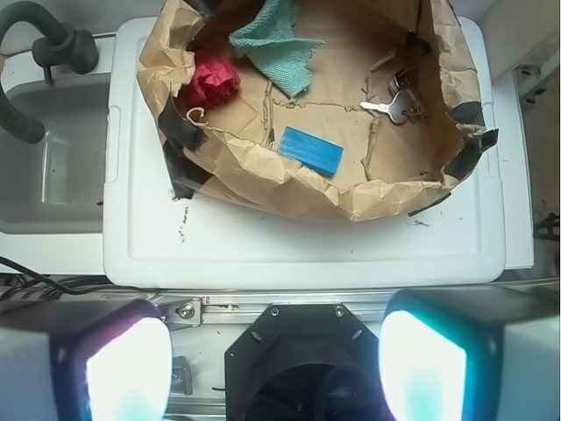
Question: Locate the teal cloth with one point.
Answer: (x=276, y=45)

Question: is there a blue block here
True or false?
Answer: True.

Question: Point (x=164, y=299): more than 700 mm from the lens or not? True or false?
Answer: False.

Question: Point (x=70, y=215) — depth? Roughly is fine.
Answer: Roughly 300 mm.

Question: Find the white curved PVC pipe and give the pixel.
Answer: The camera can't see the white curved PVC pipe from here.

